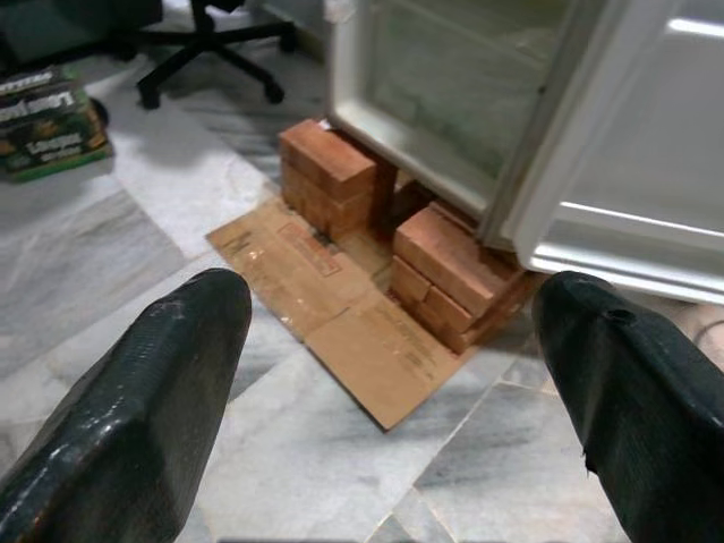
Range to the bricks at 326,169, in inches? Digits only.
36.2
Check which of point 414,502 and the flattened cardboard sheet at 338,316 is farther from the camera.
flattened cardboard sheet at 338,316
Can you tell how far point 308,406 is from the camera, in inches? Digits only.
32.3
